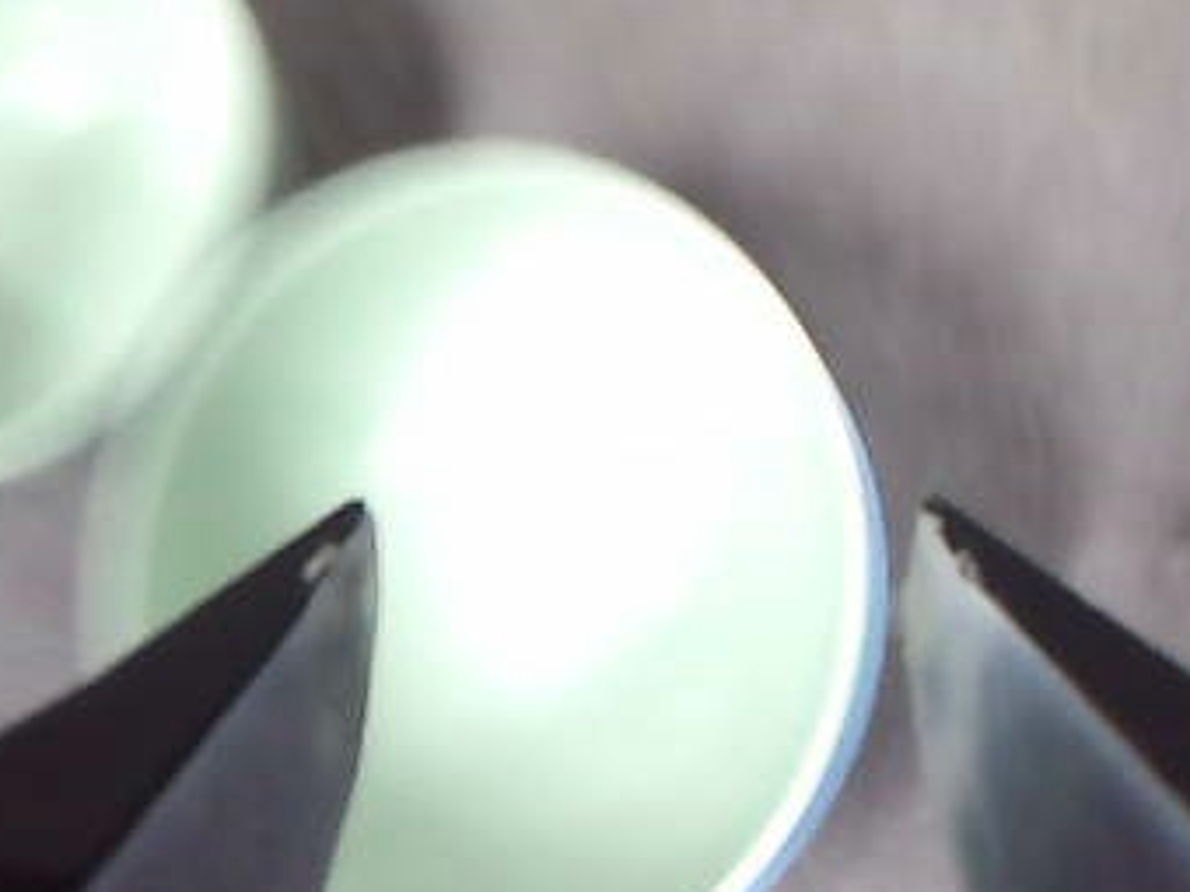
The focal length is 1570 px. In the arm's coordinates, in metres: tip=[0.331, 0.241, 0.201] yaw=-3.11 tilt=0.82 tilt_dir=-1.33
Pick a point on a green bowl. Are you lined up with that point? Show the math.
Green bowl: pixel (498, 344)
Where the gripper would land if lowered vertically: (818, 737)
Offset right in the image ≈ -0.064 m
Offset up in the image ≈ 0.078 m
Image right, in the arm's axes = (cos(yaw), sin(yaw)) = (cos(-3.11), sin(-3.11)) = (-1.000, -0.032)
Image up, in the arm's axes = (-sin(yaw), cos(yaw)) = (0.032, -1.000)
Move = offset right · image right + offset up · image up = -0.064 · (-1.000, -0.032) + 0.078 · (0.032, -1.000) = (0.066, -0.076) m
New position = tip + move = (0.331, 0.241) + (0.066, -0.076) = (0.397, 0.165) m
Distance to move = √(0.066² + (-0.076)²) = 0.101 m
Lined up (within 0.02 m)? 0.101 ≥ 0.02, so no
